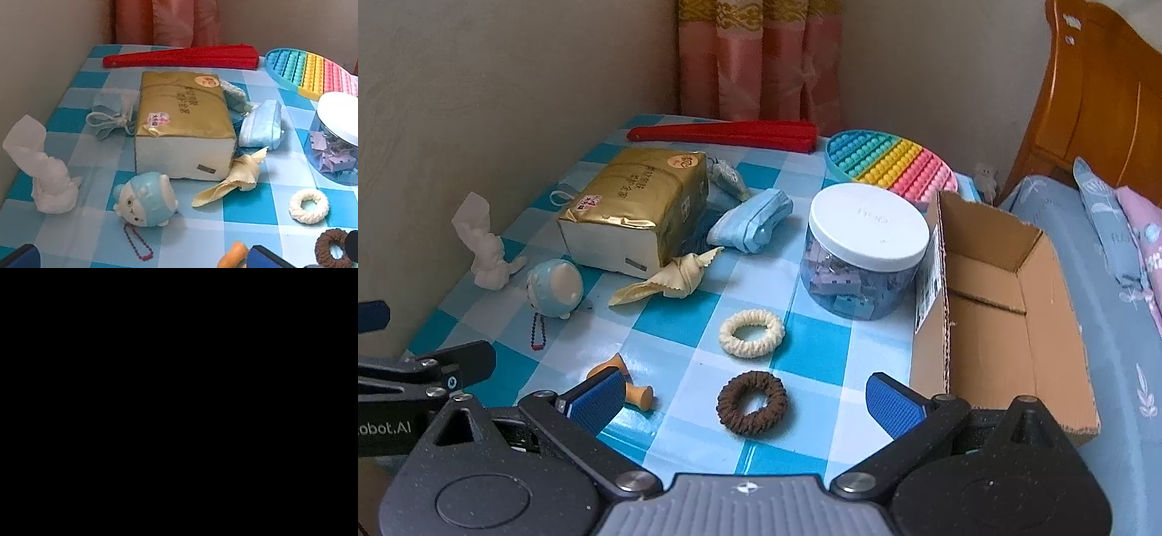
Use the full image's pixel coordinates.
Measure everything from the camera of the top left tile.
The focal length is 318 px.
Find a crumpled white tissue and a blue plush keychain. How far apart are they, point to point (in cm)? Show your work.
Crumpled white tissue: pixel (45, 168), depth ~ 27.0 cm
Blue plush keychain: pixel (145, 201), depth ~ 25.7 cm
Difference across the image ~ 9.2 cm
Depth difference = 27.0 - 25.7 = 1.3 cm
Distance = sqrt(difference across the image**2 + depth difference**2) = sqrt(9.2**2 + 1.3**2) = 9.3 cm
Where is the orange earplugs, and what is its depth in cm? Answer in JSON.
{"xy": [231, 258], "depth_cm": 24.7}
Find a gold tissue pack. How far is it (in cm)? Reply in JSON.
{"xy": [181, 125], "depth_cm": 29.4}
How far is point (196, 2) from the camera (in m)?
0.65
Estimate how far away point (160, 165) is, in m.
0.31
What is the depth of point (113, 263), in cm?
25.9
